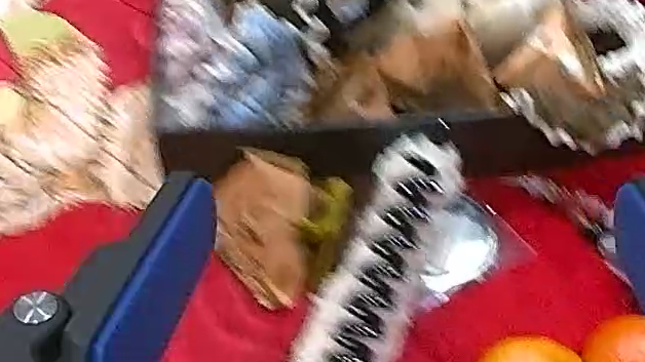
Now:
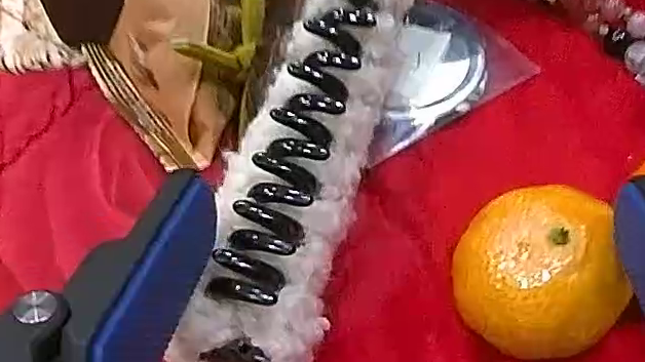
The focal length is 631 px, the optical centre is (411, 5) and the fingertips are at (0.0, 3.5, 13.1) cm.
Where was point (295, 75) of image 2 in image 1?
[374, 251]
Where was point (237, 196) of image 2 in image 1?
[329, 328]
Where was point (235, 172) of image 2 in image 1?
[323, 311]
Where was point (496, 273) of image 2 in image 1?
out of view
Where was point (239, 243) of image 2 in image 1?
[331, 359]
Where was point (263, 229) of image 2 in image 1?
[348, 351]
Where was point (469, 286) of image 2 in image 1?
out of view
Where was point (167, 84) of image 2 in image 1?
[269, 244]
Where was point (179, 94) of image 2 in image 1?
[275, 251]
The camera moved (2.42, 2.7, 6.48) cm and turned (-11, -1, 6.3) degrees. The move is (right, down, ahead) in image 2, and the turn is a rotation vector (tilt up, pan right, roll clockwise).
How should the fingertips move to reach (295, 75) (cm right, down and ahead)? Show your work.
In image 1: (374, 251)
Lens distortion: significant, but it mostly cancels in the depth
Corrected for the turn = (374, 251) rotated by (11, 1, -6.3) degrees = (406, 122)
Disparity in x = 406 − 295 = 111 px
Pixels from centre = 406 − 411 = -5 px
Depth = (focal length × move right − pixels from centre × move ahead) / disparity = (631 × 2.42 − (-5) × 6.48) / 111 = (1527.02 − (-32.4)) / 111 = 1559.42 / 111 = 14.0 cm
Right of the camera = (x − centre x) × depth / focal length = (295 − 411) × 14.0 / 631 = -2.6 cm
Down from the camera = (y − centre y) × depth / focal length = (75 − 5) × 14.0 / 631 = 1.6 cm
Offset = (right, down, depth) − fingertips = (-2.6, 1.6, 14.0) − (0.0, 3.5, 13.1) = (-2.6, -1.9, 0.9) cm
Would the fingertips close on that exact spot? no
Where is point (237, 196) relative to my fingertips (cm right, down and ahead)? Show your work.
In image 1: (329, 328)
Lens distortion: significant, but it mostly cancels in the depth
Corrected for the turn = (329, 328) rotated by (11, 1, -6.3) degrees = (373, 193)
Disparity in x = 373 − 237 = 136 px
Pixels from centre = 373 − 411 = -38 px
Depth = (focal length × move right − pixels from centre × move ahead) / disparity = (631 × 2.42 − (-38) × 6.48) / 136 = (1527.02 − (-246.24)) / 136 = 1773.26 / 136 = 13.0 cm
Right of the camera ≈ -3.8 cm
Down from the camera ≈ 4.2 cm
Offset = (right, down, depth) − fingertips = (-3.8, 4.2, 13.0) − (0.0, 3.5, 13.1) = (-3.8, 0.7, -0.1) cm
Would the fingertips close on that exact spot? maybe
